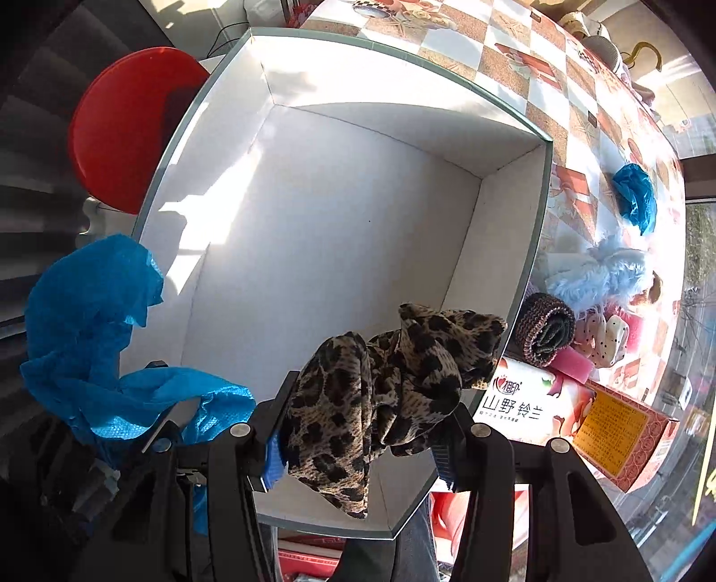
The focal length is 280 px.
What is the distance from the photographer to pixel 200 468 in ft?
0.202

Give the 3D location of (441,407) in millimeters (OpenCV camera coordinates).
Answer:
(25, 32, 80)

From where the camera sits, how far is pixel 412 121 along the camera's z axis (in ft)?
0.558

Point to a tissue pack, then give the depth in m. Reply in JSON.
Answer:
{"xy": [528, 403], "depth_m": 0.173}

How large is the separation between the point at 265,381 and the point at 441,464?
0.178 metres

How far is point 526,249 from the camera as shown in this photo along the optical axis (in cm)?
12.8

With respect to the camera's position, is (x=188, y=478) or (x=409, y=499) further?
(x=409, y=499)

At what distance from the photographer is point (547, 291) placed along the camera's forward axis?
0.664ft

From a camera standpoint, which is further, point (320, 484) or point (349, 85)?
point (349, 85)

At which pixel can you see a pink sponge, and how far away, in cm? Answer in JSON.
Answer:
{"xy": [573, 362], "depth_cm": 17.7}

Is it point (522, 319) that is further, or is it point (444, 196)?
point (444, 196)

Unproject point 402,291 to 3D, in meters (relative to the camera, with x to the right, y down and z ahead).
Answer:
(0.034, -0.011, 0.219)

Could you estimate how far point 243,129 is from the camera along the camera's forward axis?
16.6 cm

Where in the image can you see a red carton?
[626, 434]

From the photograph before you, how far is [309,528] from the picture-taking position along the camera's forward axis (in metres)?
0.134

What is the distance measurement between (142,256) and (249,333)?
0.516ft

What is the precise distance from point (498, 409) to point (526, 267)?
0.347ft

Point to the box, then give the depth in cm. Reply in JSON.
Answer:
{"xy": [340, 202], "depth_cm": 20.6}

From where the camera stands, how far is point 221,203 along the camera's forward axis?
19.1 centimetres

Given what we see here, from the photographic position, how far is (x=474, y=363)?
89 mm

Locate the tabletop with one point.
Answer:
[576, 148]

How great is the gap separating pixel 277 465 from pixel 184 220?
6.13 inches

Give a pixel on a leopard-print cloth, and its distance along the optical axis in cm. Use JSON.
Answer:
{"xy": [394, 372], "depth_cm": 8.8}
